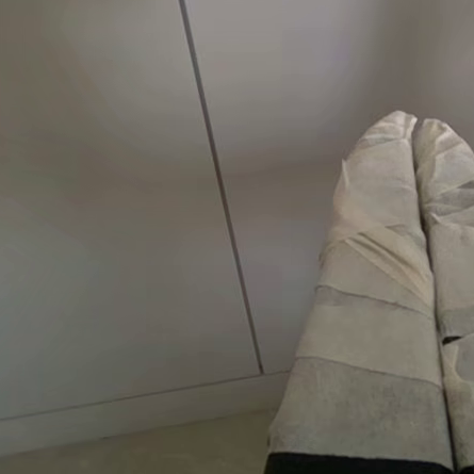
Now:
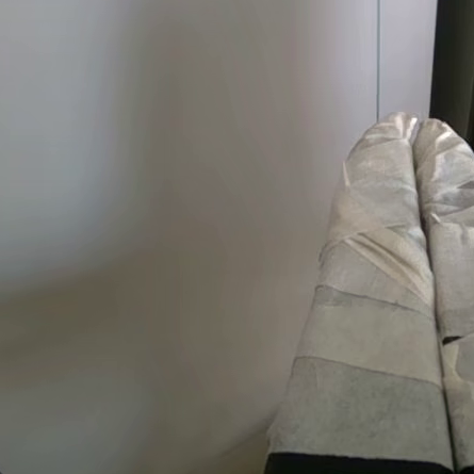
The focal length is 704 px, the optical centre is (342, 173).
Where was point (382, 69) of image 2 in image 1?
out of view
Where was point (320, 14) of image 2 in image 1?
out of view
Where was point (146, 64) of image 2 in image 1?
out of view
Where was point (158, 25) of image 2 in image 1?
out of view
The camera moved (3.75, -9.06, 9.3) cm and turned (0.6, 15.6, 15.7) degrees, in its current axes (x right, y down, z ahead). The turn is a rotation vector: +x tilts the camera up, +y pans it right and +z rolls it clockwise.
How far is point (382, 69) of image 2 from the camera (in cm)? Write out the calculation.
In image 1: out of view, so can't triangulate
Depth by eye ≈ 64.0 cm
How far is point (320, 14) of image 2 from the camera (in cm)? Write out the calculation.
In image 1: out of view, so can't triangulate
Depth by eye ≈ 55.7 cm
